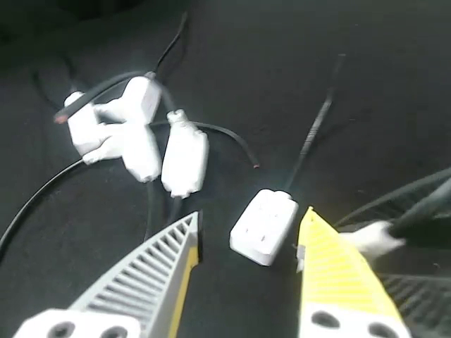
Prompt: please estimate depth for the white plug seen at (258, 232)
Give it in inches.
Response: 8.5 inches, roughly.

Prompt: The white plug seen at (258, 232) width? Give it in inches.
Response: My estimate is 1.3 inches.

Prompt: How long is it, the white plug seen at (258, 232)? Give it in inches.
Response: I make the white plug seen at (258, 232) about 2.1 inches.

